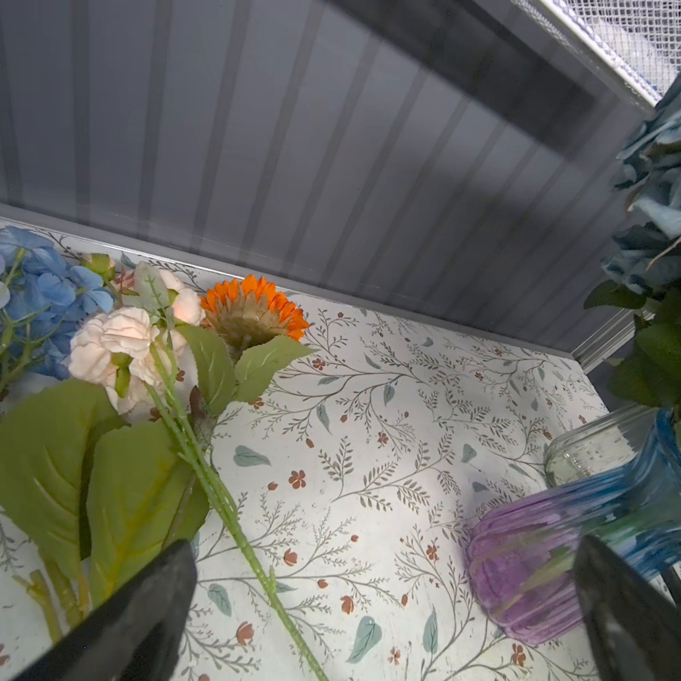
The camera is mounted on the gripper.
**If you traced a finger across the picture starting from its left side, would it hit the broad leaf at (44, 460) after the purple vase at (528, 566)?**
No

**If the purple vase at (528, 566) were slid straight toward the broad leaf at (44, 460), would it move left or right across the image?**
Left

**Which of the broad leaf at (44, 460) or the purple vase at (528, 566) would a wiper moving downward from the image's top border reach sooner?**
The broad leaf

